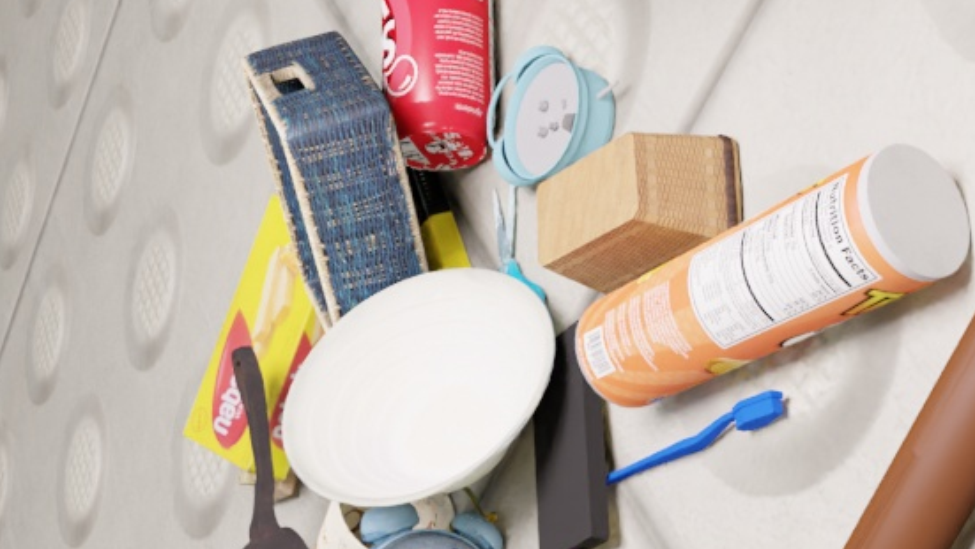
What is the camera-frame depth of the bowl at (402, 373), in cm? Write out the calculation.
Opposite edges: (289, 387), (546, 387)
Actual size across the line of sight ≈ 15.4 cm
Size in pixels = 546 − 289 = 257 px
Focal length ≈ 1620 px
Depth = focal length × actual size / size in pixels = 1620 × 15.4 / 257 = 97.1 cm
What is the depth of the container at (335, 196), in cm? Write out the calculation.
Opposite edges: (297, 39), (369, 298)
Actual size across the line of sight ≈ 17.6 cm
Size in pixels = √((369 − 297)² + (298 − 39)²) = 269 px
Depth = focal length × actual size / size in pixels = 1620 × 17.6 / 269 = 106.0 cm
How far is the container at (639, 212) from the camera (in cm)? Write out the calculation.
Opposite edges: (538, 257), (739, 151)
Actual size across the line of sight ≈ 12.3 cm
Size in pixels = √((739 − 538)² + (257 − 151)²) = 227 px
Depth = focal length × actual size / size in pixels = 1620 × 12.3 / 227 = 87.8 cm
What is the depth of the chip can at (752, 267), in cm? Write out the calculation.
Opposite edges: (584, 378), (959, 190)
Actual size across the line of sight ≈ 20.2 cm
Size in pixels = √((959 − 584)² + (378 − 190)²) = 419 px
Depth = focal length × actual size / size in pixels = 1620 × 20.2 / 419 = 78.1 cm
